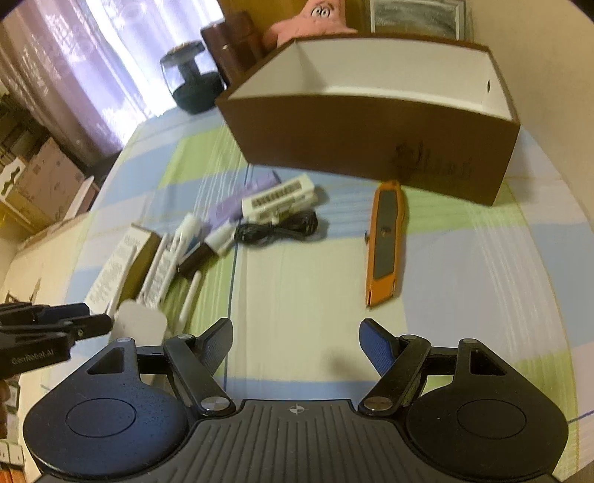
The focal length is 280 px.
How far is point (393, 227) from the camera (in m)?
0.26
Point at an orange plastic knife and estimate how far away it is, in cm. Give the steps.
Pixel: (386, 242)
Edge pixels: (366, 243), (404, 245)
Size in pixels = √((404 − 366)² + (245 − 243)²) = 38 px
Physical size ≈ 3.7 cm
Depth = focal length × physical size ÷ size in pixels = 280 × 3.7 ÷ 38 = 27.3 cm
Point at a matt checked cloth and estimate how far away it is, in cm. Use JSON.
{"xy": [297, 282], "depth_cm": 27.9}
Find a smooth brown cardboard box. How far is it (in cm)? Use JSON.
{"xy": [371, 141], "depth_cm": 26.5}
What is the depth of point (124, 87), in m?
1.19
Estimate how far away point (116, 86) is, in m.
1.17
